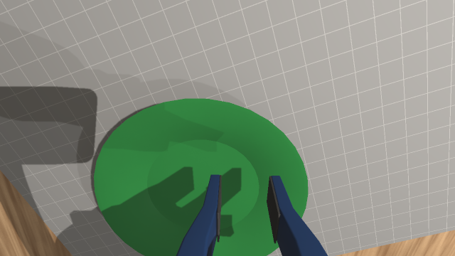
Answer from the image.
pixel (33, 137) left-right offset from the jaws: 15.1 cm to the left
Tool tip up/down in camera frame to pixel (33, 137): Up
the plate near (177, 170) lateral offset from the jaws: 4.8 cm to the left
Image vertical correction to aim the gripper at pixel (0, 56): Up
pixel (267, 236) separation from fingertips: 7.5 cm
